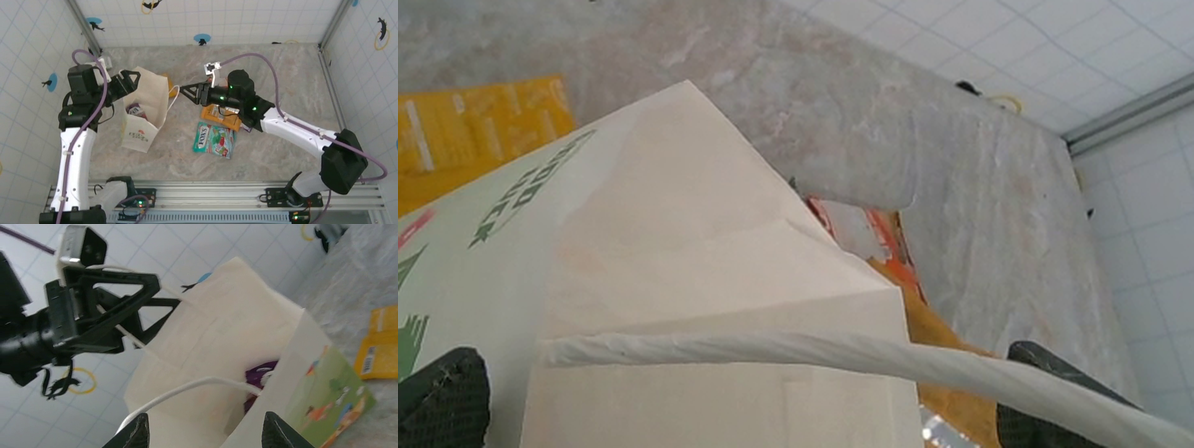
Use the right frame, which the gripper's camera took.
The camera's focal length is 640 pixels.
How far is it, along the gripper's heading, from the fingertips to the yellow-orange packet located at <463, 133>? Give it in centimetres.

28.3

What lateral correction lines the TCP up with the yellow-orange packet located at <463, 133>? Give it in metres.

left 0.171

